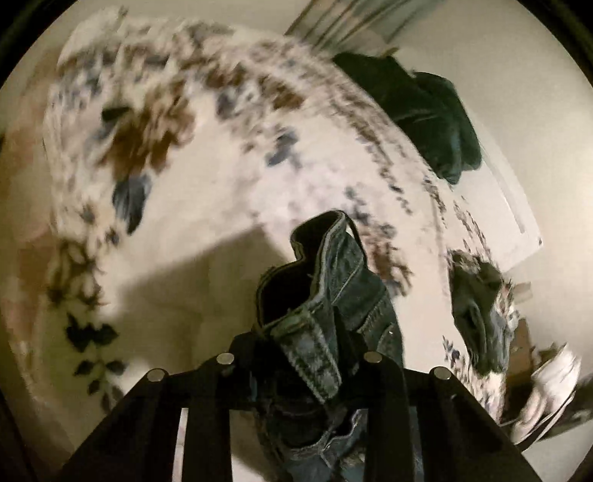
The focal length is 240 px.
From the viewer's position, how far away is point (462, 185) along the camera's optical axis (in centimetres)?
131.4

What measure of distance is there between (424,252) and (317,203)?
0.29 metres

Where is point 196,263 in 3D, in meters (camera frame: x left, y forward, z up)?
(0.090, 0.198, -0.020)

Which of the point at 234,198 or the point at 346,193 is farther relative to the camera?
the point at 346,193

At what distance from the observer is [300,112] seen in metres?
0.42

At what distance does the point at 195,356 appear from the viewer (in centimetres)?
16.6

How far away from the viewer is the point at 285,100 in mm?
418

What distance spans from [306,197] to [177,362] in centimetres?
24.5

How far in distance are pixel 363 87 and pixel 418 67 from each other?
0.86 metres

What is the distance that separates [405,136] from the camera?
942 millimetres

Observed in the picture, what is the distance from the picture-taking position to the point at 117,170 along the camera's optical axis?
0.18 m

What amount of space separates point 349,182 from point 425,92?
1.20 m

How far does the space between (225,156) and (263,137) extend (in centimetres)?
8.3

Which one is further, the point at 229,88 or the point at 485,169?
the point at 485,169

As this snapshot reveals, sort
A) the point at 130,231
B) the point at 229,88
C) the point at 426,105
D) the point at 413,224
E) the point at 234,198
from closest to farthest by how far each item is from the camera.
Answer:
the point at 130,231, the point at 234,198, the point at 229,88, the point at 413,224, the point at 426,105

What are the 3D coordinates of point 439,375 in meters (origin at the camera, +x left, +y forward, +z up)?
(-0.049, 0.058, -0.045)

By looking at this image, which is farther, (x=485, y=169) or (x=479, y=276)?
(x=485, y=169)

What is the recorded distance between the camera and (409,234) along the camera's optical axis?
438mm

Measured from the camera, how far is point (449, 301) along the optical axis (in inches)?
16.99

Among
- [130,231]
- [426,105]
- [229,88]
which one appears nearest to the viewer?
[130,231]

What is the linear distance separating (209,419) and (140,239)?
18.8cm

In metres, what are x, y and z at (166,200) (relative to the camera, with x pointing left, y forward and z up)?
(0.127, 0.203, 0.041)

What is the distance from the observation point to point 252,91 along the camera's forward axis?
0.37 meters
